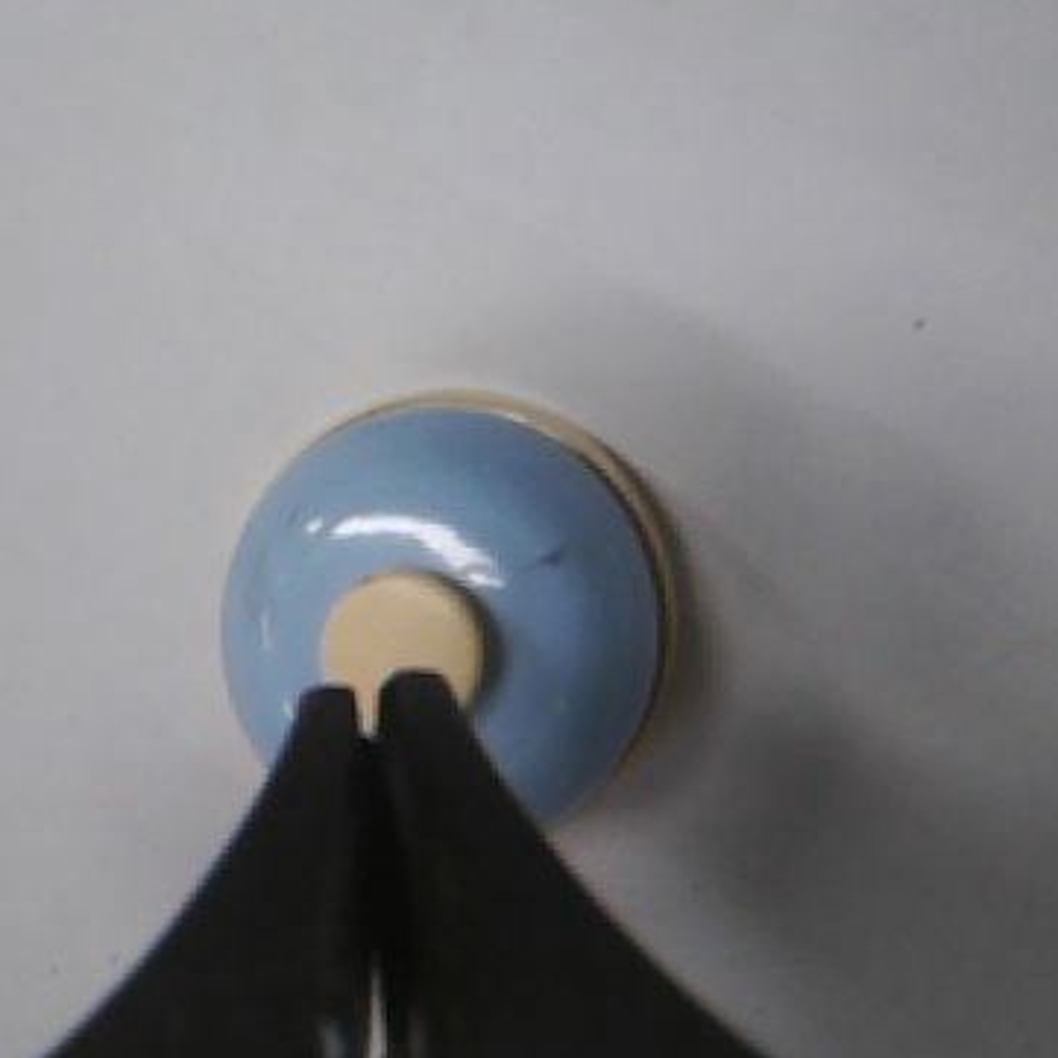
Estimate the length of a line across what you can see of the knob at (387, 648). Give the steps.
Real size ≈ 2.0 cm
Edges: (323, 665), (482, 624)
Size in the image = √((482 - 323)² + (665 - 624)²) = 164 px
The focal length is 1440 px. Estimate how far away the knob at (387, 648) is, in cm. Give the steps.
Distance from the camera = focal length · real size / size in the image = 1440 · 2.0 / 164 = 17.6 cm
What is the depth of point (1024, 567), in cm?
20.0
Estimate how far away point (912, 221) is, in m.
0.20
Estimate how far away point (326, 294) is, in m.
0.22
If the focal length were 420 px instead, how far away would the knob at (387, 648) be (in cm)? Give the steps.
Distance from the camera = focal length · real size / size in the image = 420 · 2.0 / 164 = 5.1 cm
